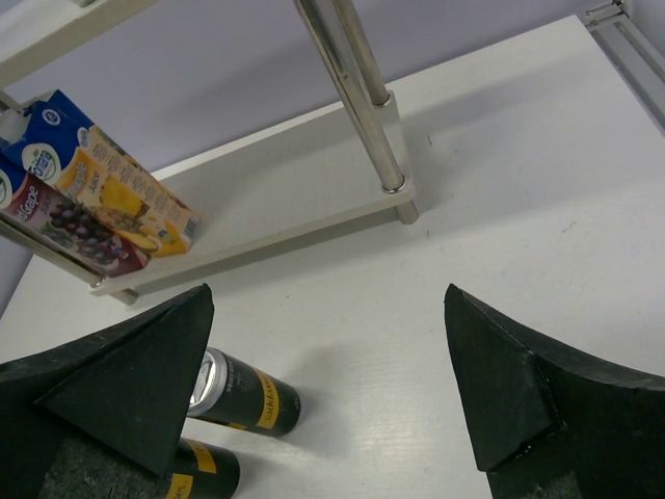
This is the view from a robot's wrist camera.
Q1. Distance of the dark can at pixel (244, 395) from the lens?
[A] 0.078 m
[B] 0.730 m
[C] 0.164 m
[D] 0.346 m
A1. D

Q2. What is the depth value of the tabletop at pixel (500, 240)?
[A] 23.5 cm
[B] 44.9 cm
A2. B

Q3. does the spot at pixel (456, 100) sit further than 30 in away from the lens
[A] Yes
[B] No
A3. B

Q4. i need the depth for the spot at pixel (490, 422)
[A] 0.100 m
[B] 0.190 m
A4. A

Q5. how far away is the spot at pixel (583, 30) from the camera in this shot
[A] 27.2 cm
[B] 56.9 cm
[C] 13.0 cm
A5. B

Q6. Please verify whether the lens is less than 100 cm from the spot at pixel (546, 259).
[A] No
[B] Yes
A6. B

